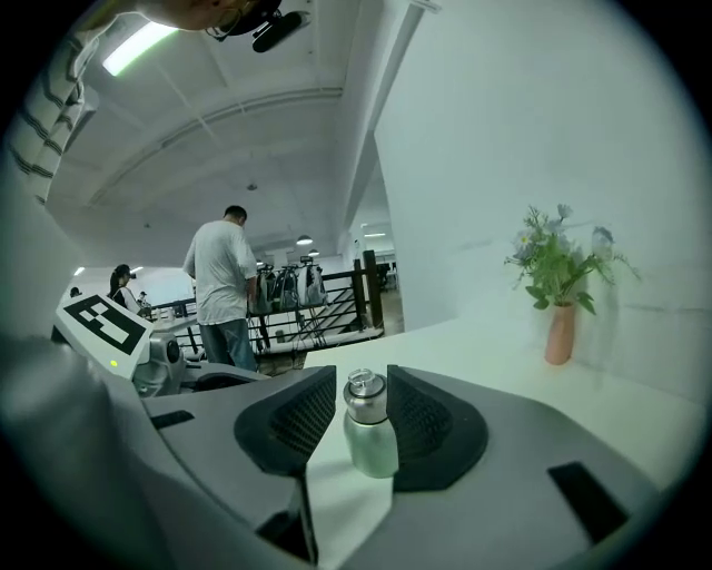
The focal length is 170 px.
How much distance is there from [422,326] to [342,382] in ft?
2.371

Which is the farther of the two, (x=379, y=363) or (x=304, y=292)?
(x=304, y=292)

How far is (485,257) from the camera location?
0.457 metres

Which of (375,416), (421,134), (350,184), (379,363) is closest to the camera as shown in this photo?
(375,416)

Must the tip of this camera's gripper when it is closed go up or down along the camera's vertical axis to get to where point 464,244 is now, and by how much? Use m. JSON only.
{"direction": "up", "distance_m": 0.198}

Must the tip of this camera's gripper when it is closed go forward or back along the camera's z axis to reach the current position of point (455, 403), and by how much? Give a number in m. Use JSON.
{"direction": "back", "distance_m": 0.048}

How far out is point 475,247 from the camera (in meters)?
0.492

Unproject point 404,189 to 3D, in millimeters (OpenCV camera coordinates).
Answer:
(275, -553, 887)

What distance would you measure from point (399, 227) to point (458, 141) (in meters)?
0.642

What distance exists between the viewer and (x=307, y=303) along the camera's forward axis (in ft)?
5.215

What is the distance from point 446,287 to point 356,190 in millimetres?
2054

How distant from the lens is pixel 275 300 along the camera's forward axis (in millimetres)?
1521

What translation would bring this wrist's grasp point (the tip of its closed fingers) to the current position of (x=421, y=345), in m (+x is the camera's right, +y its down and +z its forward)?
(0.204, 0.135, 0.379)

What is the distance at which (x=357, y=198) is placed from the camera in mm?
2450

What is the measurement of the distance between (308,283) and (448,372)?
1471 millimetres

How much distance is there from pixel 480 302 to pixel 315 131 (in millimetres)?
3216

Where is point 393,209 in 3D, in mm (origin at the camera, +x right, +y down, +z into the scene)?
(249, -517, 1093)

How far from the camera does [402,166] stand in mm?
841

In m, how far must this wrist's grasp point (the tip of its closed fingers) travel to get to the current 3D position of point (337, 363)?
0.401

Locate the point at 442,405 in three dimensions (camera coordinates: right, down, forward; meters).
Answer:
(0.038, 0.054, 0.061)

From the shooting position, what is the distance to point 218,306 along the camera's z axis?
945 mm

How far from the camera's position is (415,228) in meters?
0.861

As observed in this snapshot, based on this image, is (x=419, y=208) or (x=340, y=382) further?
(x=419, y=208)

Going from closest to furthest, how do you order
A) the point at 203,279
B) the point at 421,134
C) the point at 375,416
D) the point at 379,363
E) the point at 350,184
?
1. the point at 375,416
2. the point at 379,363
3. the point at 421,134
4. the point at 203,279
5. the point at 350,184

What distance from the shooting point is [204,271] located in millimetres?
927

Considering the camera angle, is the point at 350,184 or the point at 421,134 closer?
the point at 421,134

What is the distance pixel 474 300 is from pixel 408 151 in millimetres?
794
